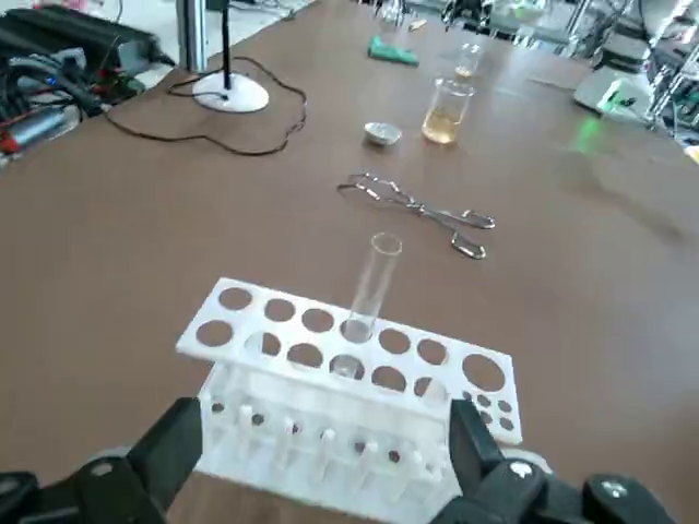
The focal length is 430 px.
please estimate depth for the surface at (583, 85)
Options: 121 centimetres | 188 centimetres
121 centimetres
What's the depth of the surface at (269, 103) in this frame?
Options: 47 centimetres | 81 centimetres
81 centimetres
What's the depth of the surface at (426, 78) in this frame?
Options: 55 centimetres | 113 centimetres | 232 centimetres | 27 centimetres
113 centimetres
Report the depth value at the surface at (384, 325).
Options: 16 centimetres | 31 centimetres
31 centimetres
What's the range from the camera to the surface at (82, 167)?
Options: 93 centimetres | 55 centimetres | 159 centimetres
55 centimetres
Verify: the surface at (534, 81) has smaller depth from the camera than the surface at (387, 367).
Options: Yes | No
No
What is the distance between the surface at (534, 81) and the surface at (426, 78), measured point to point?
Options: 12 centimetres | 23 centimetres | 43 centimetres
43 centimetres
